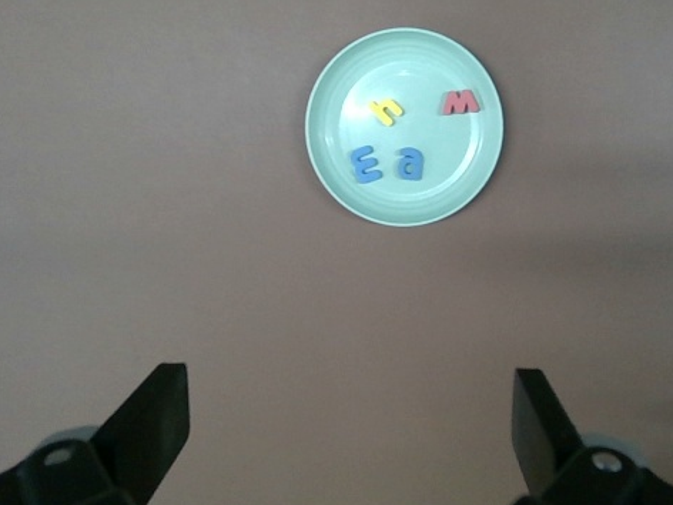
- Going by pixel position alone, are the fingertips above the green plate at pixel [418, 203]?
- No.
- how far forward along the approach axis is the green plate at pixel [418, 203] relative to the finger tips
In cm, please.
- ~42.1 cm.
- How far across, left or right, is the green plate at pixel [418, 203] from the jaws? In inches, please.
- Right by 1.7 in.
